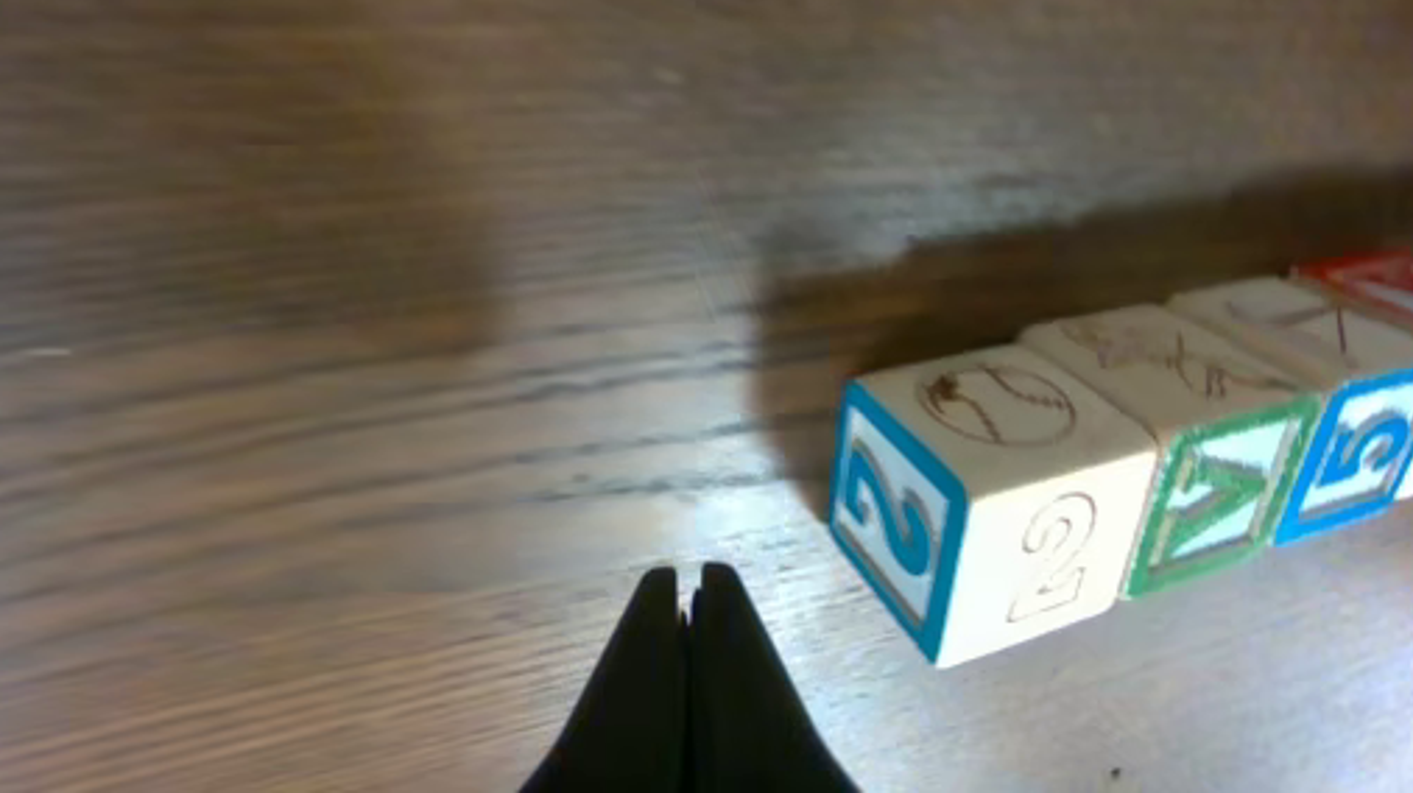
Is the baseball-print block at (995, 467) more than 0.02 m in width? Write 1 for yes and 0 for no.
1

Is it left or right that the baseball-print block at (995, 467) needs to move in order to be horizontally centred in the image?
Left.

